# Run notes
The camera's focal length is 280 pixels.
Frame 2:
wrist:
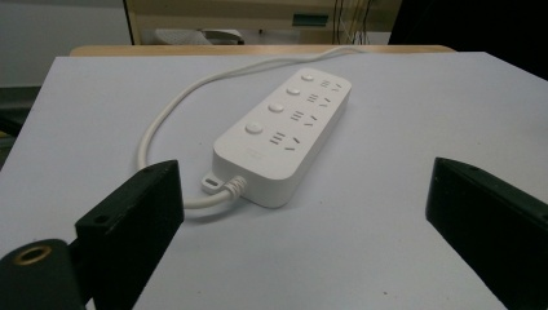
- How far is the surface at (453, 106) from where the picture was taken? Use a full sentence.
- The camera sees the surface at (453, 106) at a depth of 15.5 inches.
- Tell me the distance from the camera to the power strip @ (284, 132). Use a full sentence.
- The distance from the camera to the power strip @ (284, 132) is 9.4 inches.
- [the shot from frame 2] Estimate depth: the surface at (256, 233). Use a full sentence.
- The z-distance from the camera to the surface at (256, 233) is 7.7 inches.
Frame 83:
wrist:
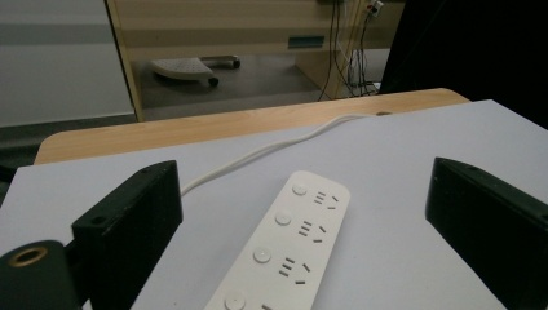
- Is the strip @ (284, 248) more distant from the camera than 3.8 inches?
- yes
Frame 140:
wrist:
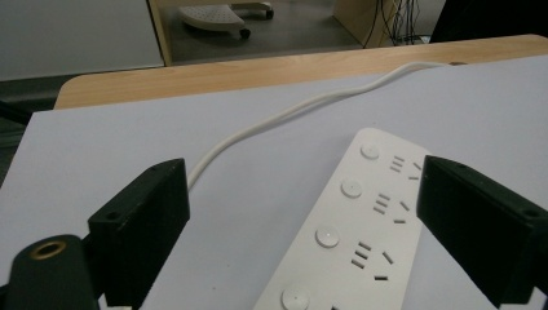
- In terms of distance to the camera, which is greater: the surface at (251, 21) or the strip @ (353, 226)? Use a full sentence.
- Of the surface at (251, 21) and the strip @ (353, 226), the one farther from the camera is the surface at (251, 21).
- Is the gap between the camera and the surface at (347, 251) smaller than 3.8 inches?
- no
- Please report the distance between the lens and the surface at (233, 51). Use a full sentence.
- The depth of the surface at (233, 51) is 61.4 inches.
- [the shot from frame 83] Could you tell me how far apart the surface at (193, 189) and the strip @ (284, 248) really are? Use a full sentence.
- A string stretched from the surface at (193, 189) to the strip @ (284, 248) would measure 5.3 inches.
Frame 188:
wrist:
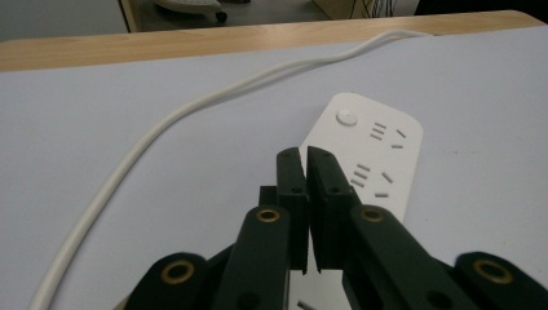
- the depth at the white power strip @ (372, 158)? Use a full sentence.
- The white power strip @ (372, 158) has a depth from the camera of 6.7 inches.
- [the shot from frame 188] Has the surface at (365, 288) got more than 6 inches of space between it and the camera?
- no
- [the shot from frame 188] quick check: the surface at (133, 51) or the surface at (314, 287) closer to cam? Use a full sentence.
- Of the two, the surface at (133, 51) and the surface at (314, 287), the one nearest the camera is the surface at (314, 287).
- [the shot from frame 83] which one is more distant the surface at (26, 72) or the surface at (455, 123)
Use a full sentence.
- Between the surface at (26, 72) and the surface at (455, 123), the object deeper in the scene is the surface at (26, 72).
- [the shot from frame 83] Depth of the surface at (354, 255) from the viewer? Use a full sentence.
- From where the picture was taken, the surface at (354, 255) is about 10.8 inches away.
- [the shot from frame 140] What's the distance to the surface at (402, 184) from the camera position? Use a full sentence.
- In camera coordinates, the surface at (402, 184) has a depth of 8.0 inches.
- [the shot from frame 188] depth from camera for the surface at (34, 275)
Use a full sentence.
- The estimated depth of the surface at (34, 275) from the camera is 5.4 inches.
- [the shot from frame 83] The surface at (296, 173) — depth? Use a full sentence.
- The surface at (296, 173) sits 12.2 inches from the camera.
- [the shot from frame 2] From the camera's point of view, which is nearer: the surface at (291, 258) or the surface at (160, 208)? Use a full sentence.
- Measured from the camera, the closer of the surface at (291, 258) and the surface at (160, 208) is the surface at (160, 208).
